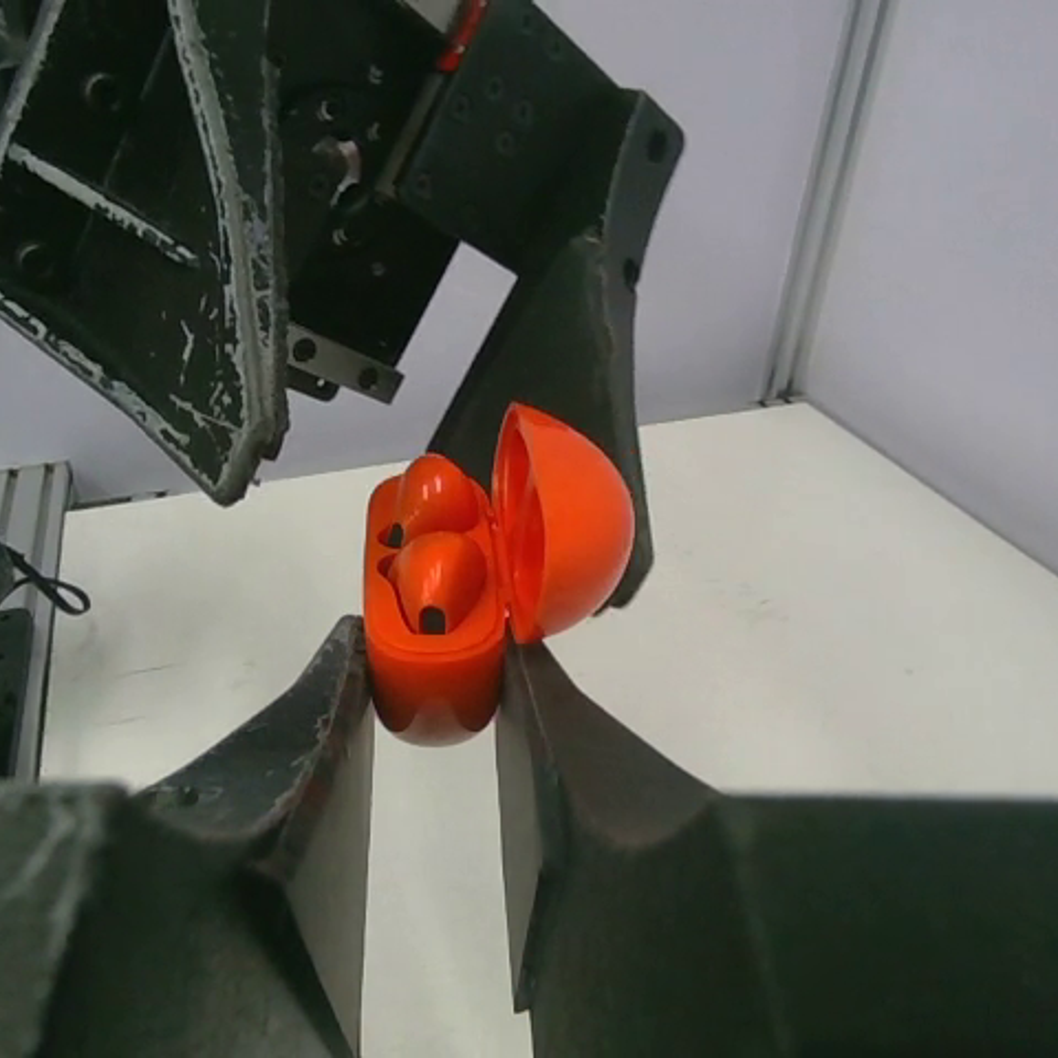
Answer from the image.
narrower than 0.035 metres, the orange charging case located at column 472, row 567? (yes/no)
No
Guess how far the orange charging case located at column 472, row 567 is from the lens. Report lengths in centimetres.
12.4 centimetres
